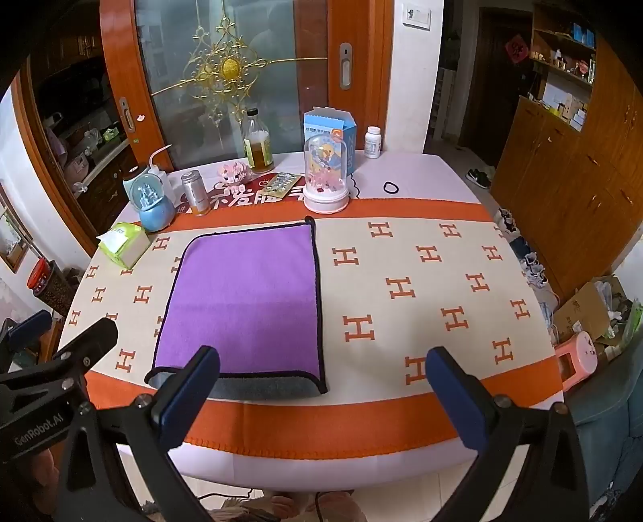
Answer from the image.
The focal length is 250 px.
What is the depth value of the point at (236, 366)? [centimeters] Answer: 34.0
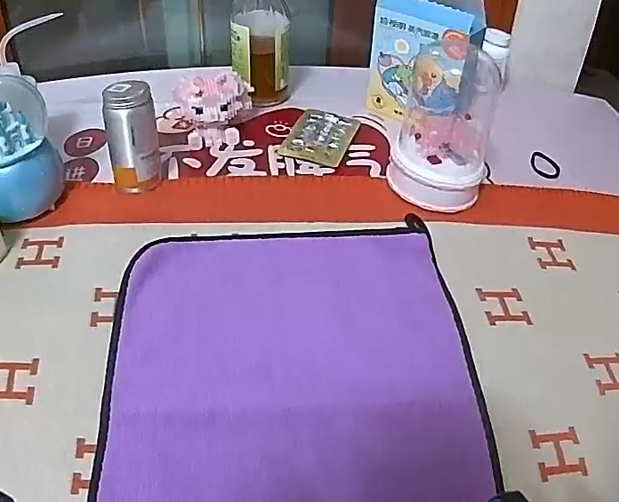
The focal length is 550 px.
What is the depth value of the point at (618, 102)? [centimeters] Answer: 268.7
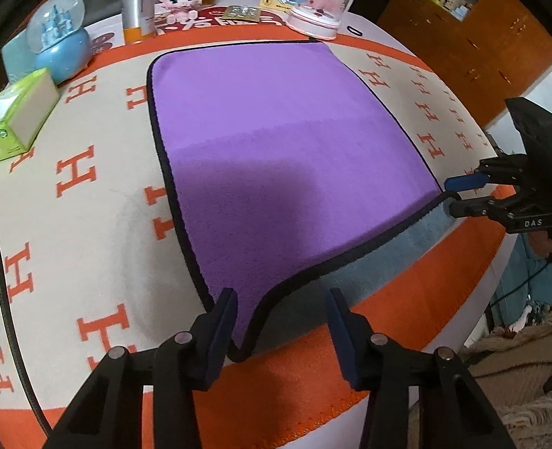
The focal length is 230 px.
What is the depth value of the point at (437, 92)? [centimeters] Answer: 40.9
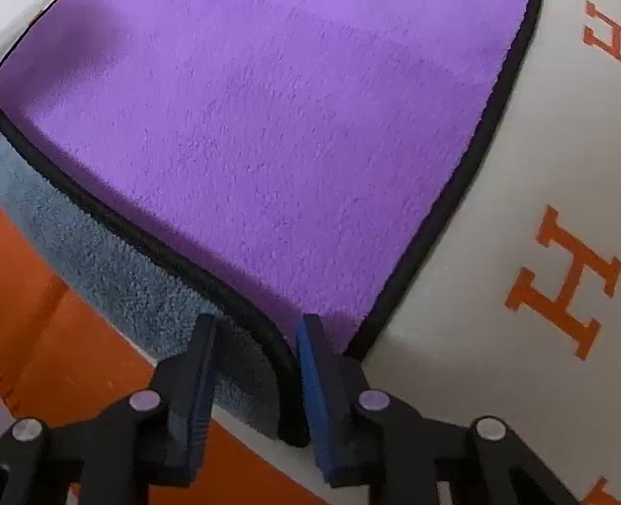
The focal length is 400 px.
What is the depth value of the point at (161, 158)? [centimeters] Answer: 15.6
